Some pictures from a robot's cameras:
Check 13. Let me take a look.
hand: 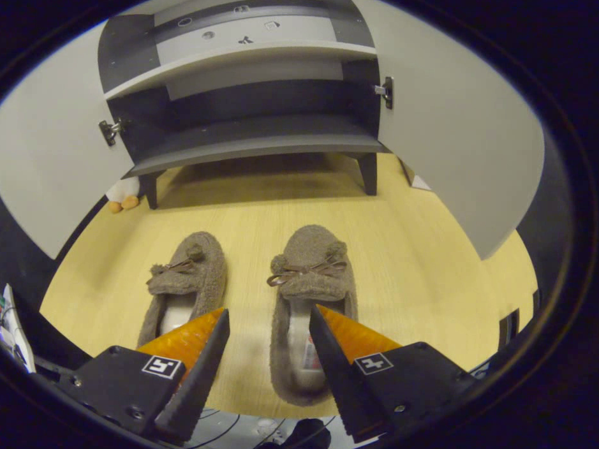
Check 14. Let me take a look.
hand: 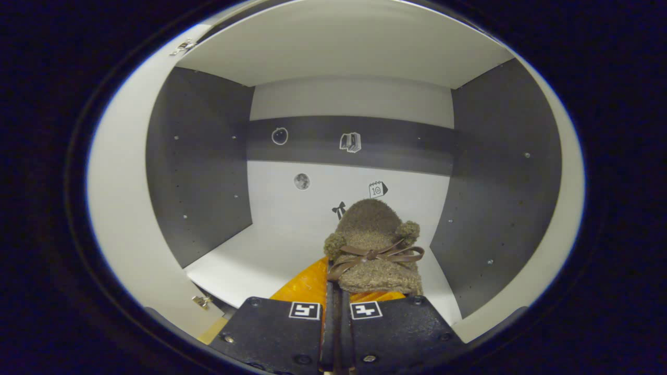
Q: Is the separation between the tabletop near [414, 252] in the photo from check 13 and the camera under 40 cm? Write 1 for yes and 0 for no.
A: 1
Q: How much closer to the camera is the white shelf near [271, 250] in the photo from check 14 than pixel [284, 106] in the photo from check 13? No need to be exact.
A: 11 cm
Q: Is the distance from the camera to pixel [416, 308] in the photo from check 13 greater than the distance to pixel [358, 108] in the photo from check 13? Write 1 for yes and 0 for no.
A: 0
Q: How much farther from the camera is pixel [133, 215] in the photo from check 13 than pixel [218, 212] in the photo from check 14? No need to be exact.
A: 6 cm
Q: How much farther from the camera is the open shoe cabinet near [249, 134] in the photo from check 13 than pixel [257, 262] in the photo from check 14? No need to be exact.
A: 4 cm
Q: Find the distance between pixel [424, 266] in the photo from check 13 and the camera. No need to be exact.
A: 26 cm
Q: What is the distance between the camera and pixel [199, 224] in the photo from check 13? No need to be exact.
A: 33 cm
